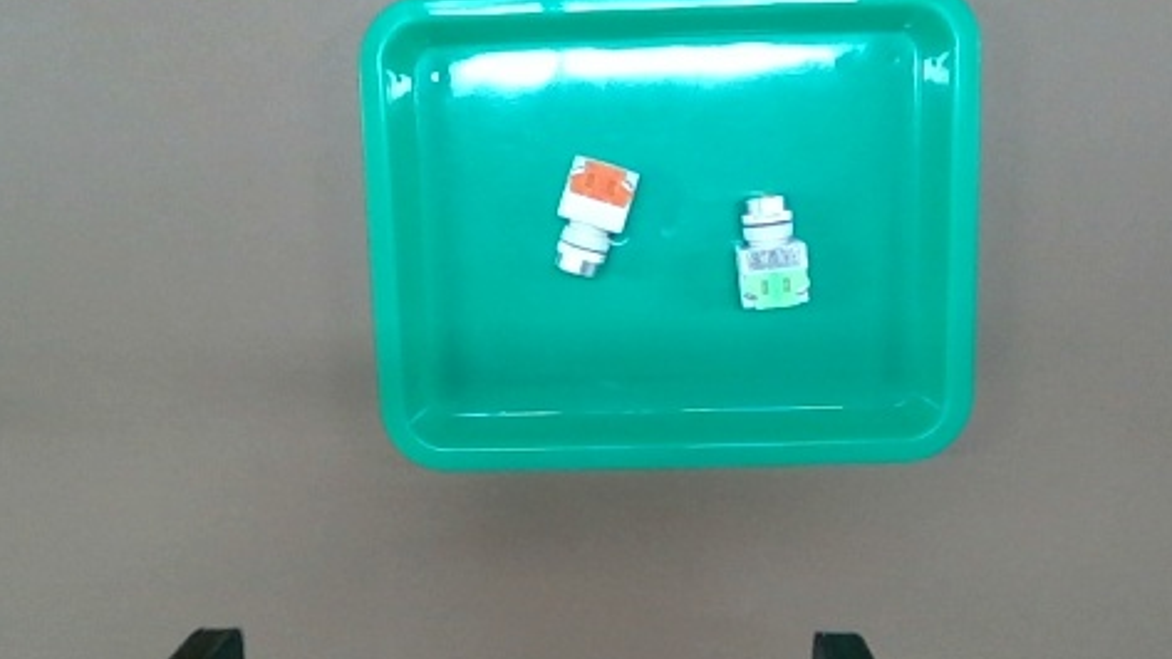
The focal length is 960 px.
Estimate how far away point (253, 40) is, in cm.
54.5
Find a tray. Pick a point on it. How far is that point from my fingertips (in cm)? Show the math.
Where the fingertips would meet: at (532, 653), depth ≈ 16.4 cm
Tray: at (828, 95), depth ≈ 53.9 cm
Ahead = object depth - fingertip depth = 53.9 - 16.4 = 37.5 cm
Right of the fingertips ≈ 14.3 cm
Down from the fingertips ≈ -17.2 cm
Distance = sqrt(ahead^2 + right^2 + down^2) = sqrt(37.5^2 + 14.3^2 + (-17.2)^2) = 43.7 cm
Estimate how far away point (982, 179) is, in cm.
54.3
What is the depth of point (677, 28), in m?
0.529
